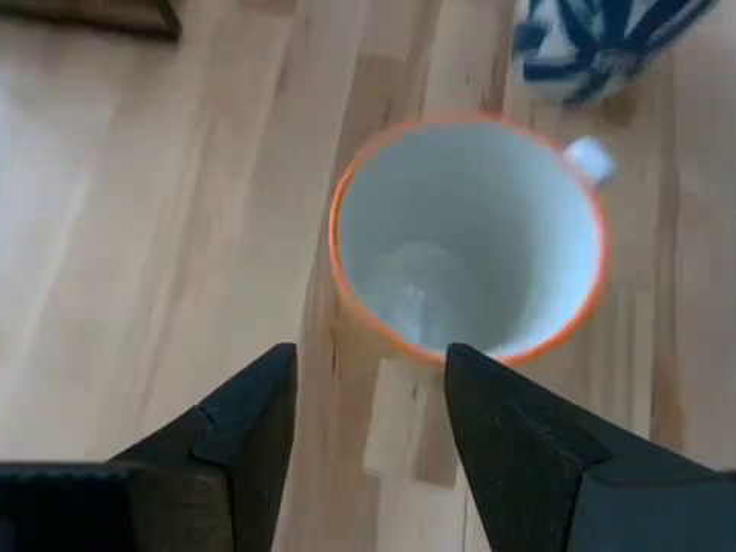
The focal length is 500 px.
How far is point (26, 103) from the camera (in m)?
0.295
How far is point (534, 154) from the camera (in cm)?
16.3
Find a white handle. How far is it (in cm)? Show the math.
Position in the image: (586, 154)
Edges: (574, 141), (610, 177)
Size in pixels = sqrt((610 - 574)^2 + (177 - 141)^2) = 51 px
Actual size ≈ 1.8 cm
Distance from the camera = focal length * actual size / size in pixels = 500 * 1.8 / 51 = 17.6 cm
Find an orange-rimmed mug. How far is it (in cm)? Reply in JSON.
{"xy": [468, 224], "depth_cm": 22.3}
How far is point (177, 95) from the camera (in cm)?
29.4
